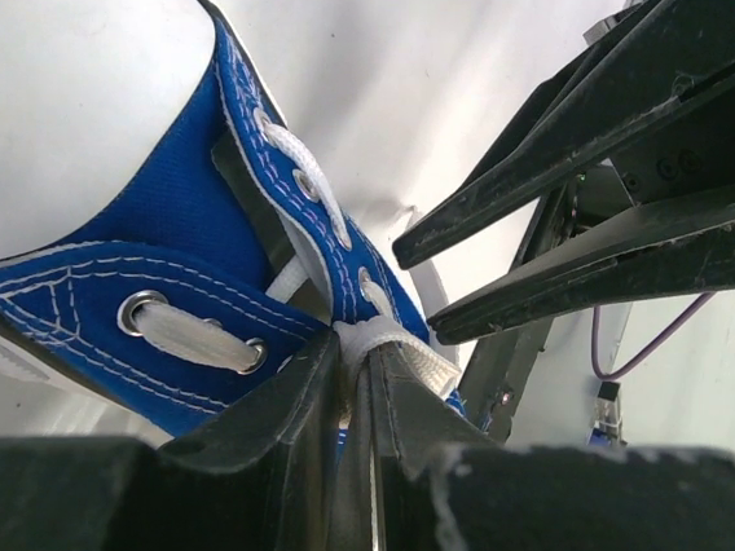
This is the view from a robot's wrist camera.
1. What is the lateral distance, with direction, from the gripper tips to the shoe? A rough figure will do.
Left: 2 inches.
